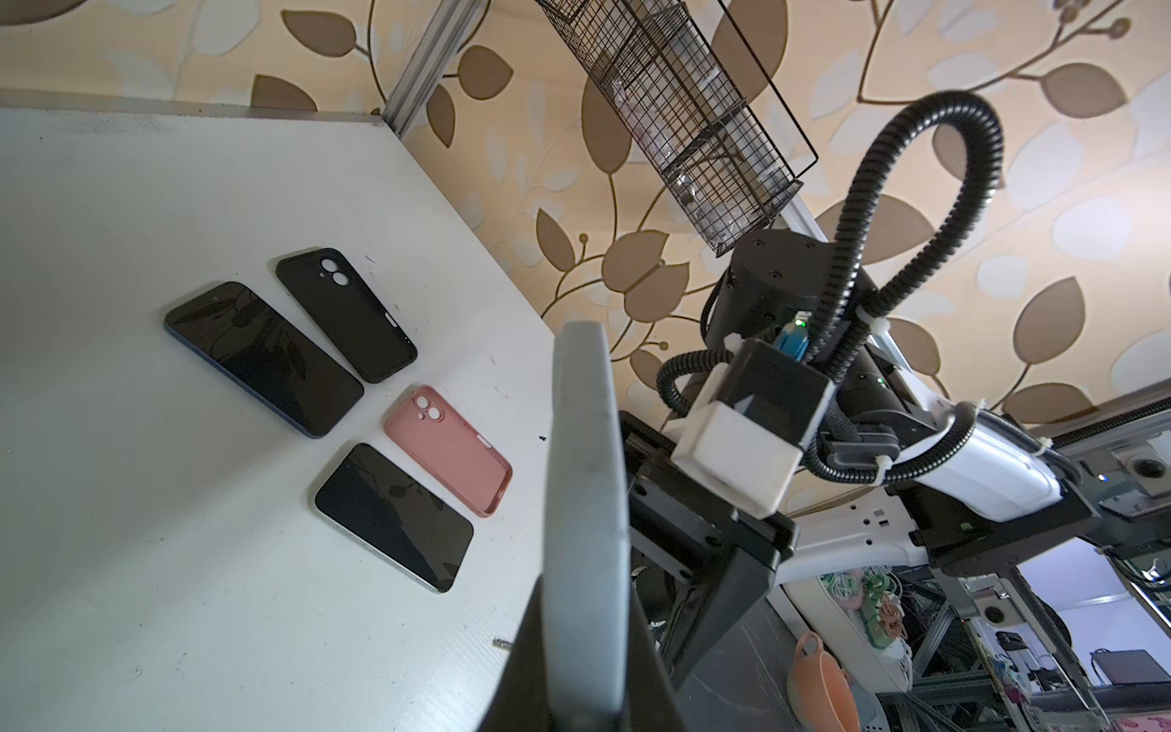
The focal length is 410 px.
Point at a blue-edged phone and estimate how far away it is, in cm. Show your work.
Location: (225, 324)
Opposite edges: (241, 385), (288, 322)
Size in pixels = √((288 - 241)² + (385 - 322)²) = 79 px
True size ≈ 6.9 cm
Depth = focal length · true size / size in pixels = 410 · 6.9 / 79 = 35.8 cm
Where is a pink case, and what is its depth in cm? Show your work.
Location: (445, 443)
Opposite edges: (402, 404), (501, 496)
Size in pixels = √((501 - 402)² + (496 - 404)²) = 135 px
True size ≈ 14.9 cm
Depth = focal length · true size / size in pixels = 410 · 14.9 / 135 = 45.3 cm
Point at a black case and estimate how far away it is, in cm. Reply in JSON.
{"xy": [343, 308], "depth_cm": 44.5}
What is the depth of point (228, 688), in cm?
26.2
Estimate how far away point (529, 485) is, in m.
0.52
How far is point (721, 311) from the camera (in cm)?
24.1
